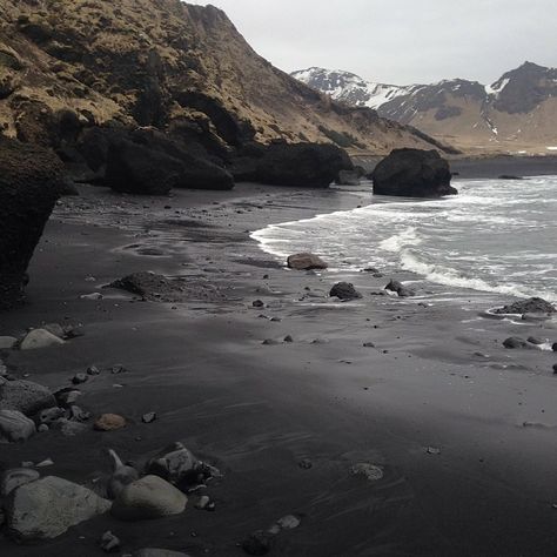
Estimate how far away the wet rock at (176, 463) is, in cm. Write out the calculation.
Opposite edges: (146, 473), (184, 444)
Actual size: about 31.1 cm
Size in the image = sqrt((184 - 146)^2 + (473 - 444)^2) = 48 px
Focal length: about 600 px
Depth = focal length * actual size / size in the image = 600 * 31.1 / 48 = 388.8 cm
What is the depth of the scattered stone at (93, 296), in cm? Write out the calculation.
Opposite edges: (79, 297), (103, 295)
Actual size: about 36.7 cm
Size in the image = sqrt((103 - 79)^2 + (297 - 295)^2) = 24 px
Depth = focal length * actual size / size in the image = 600 * 36.7 / 24 = 917.5 cm
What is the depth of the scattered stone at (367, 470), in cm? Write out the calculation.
Opposite edges: (351, 466), (383, 475)
Actual size: about 23.5 cm
Size in the image = sqrt((383 - 351)^2 + (475 - 466)^2) = 33 px
Depth = focal length * actual size / size in the image = 600 * 23.5 / 33 = 427.3 cm
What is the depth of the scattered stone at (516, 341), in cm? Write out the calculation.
Opposite edges: (502, 342), (526, 342)
Actual size: about 31.5 cm
Size in the image = 526 - 502 = 24 px
Depth = focal length * actual size / size in the image = 600 * 31.5 / 24 = 787.5 cm
